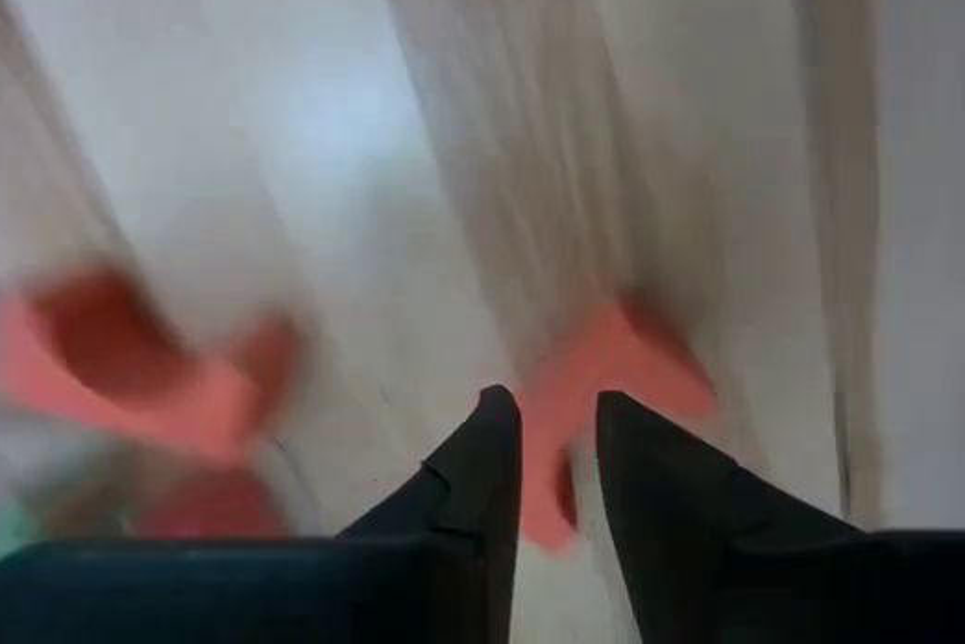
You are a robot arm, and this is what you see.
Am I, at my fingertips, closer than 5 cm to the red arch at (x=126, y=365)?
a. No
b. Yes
a. No
